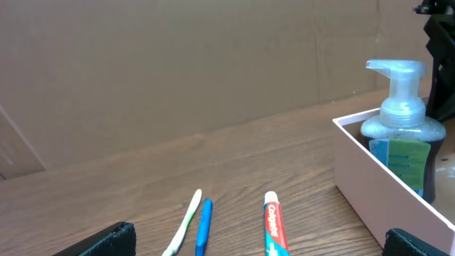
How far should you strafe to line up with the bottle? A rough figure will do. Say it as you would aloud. Right fourteen centimetres.
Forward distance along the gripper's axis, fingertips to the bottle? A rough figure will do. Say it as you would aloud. Sixteen centimetres.
